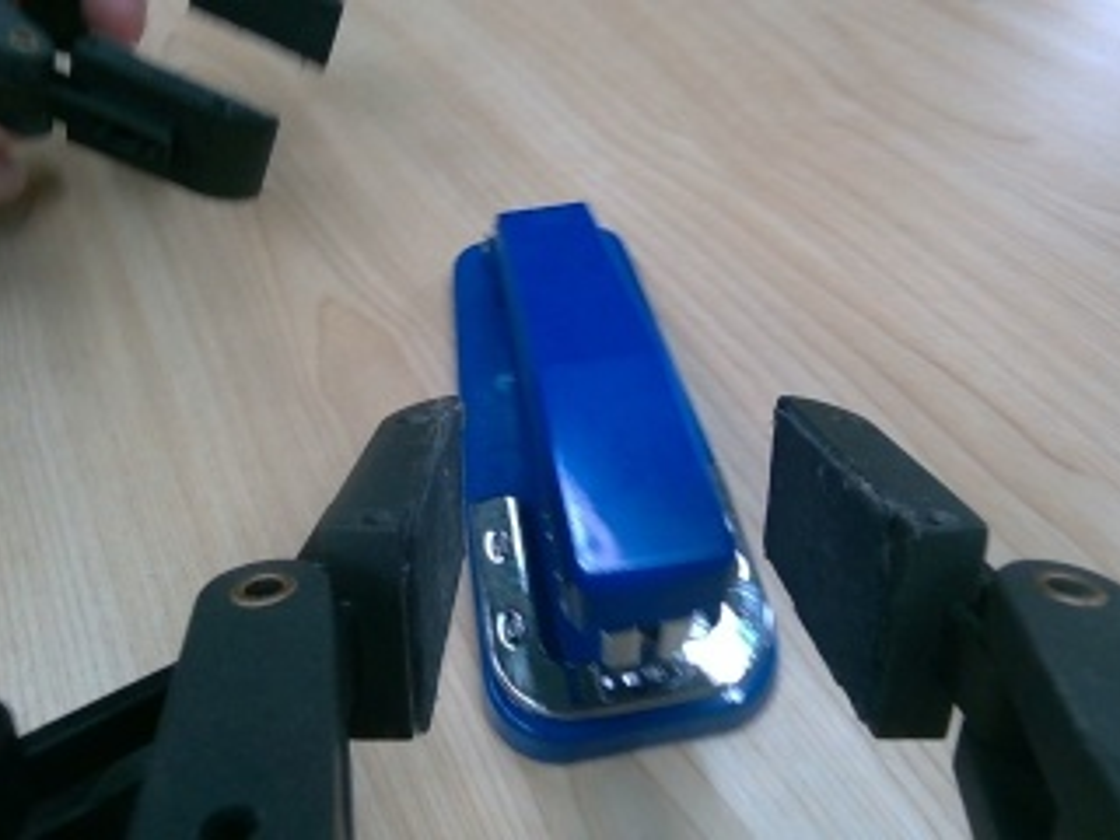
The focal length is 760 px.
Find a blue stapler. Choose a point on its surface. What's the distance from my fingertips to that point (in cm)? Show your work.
Where the fingertips would meet: pixel (618, 464), depth: about 11.2 cm
Blue stapler: pixel (624, 614), depth: about 10.6 cm
Ahead = object depth - fingertip depth = 10.6 - 11.2 = -0.6 cm
Right of the fingertips: about 0.0 cm
Down from the fingertips: about 2.1 cm
Straight-line distance = sqrt(ahead^2 + right^2 + down^2) = sqrt((-0.6)^2 + 0.0^2 + 2.1^2) = 2.2 cm
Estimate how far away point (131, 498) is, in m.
0.181
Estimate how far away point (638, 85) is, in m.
0.274
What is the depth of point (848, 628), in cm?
8.0
